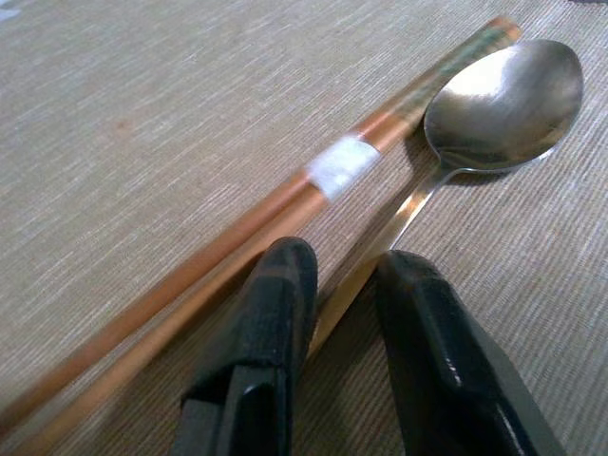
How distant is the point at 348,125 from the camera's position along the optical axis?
136 millimetres

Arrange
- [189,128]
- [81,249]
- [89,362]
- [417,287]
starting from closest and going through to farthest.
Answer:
[417,287] → [89,362] → [81,249] → [189,128]

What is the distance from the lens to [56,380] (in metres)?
0.09

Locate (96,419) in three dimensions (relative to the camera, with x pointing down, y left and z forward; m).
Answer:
(0.044, 0.049, 0.088)

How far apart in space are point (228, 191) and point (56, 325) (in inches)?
2.41

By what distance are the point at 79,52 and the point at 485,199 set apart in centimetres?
19.6

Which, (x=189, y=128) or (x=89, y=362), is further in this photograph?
(x=189, y=128)

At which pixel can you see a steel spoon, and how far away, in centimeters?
[503, 96], 12.7 centimeters

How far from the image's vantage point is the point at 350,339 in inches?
3.68

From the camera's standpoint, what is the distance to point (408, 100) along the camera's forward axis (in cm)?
13.8

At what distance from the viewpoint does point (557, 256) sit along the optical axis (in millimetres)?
102

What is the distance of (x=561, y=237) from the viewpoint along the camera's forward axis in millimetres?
105

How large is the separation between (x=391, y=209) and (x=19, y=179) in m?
0.13

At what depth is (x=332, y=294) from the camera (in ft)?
0.33

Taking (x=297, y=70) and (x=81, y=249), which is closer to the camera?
(x=81, y=249)

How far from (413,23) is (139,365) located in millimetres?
176

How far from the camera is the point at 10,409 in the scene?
0.09 meters

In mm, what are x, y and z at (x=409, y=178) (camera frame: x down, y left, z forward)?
(-17, -33, 120)
